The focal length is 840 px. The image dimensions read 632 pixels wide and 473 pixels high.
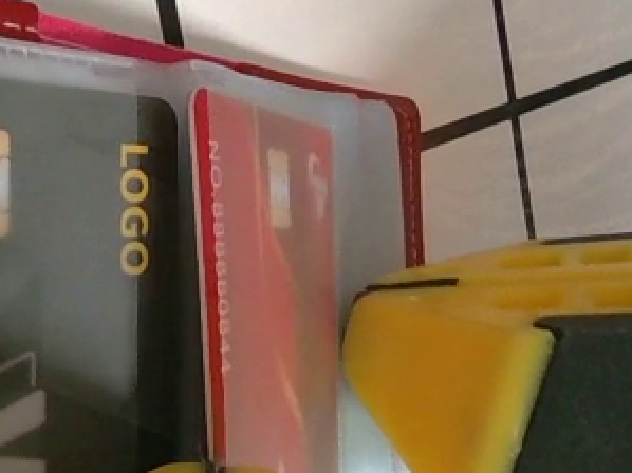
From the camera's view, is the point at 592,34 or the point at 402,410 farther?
the point at 592,34

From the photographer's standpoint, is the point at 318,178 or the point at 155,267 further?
the point at 318,178

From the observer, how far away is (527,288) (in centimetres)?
13.4

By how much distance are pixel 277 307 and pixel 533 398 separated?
1.41 inches

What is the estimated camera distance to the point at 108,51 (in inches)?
4.03

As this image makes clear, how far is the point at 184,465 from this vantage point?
90 millimetres

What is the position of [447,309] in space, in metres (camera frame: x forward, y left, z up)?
(0.128, -0.019, -0.011)

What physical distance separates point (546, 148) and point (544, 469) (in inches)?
4.62

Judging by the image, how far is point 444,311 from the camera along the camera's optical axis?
12.7 cm

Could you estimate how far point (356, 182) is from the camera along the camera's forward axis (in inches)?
5.75

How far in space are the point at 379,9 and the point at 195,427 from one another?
0.102 metres

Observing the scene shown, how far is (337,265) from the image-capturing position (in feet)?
0.452

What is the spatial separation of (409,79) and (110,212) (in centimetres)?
10.0

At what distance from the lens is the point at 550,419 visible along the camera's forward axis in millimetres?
116

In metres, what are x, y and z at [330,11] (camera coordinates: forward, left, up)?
(0.157, -0.003, 0.042)

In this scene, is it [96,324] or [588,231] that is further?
[588,231]

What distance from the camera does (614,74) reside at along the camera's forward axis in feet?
0.811

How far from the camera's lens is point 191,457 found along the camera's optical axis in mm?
97

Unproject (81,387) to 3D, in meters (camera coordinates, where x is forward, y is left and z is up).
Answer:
(0.086, 0.025, -0.016)

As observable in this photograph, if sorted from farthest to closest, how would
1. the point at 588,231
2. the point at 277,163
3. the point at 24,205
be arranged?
the point at 588,231 → the point at 277,163 → the point at 24,205

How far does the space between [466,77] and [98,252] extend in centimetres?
12.3

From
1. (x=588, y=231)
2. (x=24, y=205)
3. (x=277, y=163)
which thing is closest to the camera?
(x=24, y=205)

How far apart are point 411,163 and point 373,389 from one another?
0.152ft
